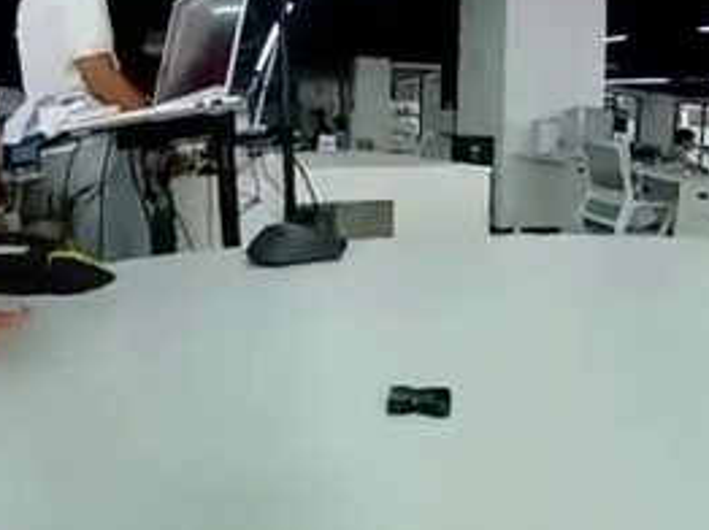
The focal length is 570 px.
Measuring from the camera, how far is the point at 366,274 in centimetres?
51.0

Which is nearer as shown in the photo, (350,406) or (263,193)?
(350,406)

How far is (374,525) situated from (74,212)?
1154 mm

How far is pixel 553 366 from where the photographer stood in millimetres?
298

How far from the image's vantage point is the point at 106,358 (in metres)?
0.34

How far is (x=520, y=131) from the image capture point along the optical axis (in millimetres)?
4676

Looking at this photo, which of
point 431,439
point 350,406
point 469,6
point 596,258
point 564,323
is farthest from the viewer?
point 469,6

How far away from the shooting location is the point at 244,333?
0.36 metres

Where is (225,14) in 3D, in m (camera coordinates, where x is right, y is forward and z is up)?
(-0.205, 0.819, 0.396)

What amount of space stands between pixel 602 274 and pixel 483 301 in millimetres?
160

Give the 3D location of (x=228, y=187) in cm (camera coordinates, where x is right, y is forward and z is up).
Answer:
(-23.0, 102.8, 14.6)

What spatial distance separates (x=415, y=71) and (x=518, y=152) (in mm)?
1544

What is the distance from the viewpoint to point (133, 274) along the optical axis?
1.830 feet

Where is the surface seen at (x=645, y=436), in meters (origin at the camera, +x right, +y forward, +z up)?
(0.127, 0.218, -0.072)

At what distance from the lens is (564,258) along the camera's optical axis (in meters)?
0.58

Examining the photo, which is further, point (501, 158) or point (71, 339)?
point (501, 158)

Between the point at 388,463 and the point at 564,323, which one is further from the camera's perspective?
the point at 564,323

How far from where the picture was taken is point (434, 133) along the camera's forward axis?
565.8 cm

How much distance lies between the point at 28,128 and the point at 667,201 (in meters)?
3.25

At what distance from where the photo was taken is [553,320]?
1.230 ft

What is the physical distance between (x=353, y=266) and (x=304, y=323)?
0.534 ft

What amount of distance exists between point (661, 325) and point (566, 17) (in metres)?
5.05

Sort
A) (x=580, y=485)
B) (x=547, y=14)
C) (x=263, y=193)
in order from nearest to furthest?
1. (x=580, y=485)
2. (x=263, y=193)
3. (x=547, y=14)
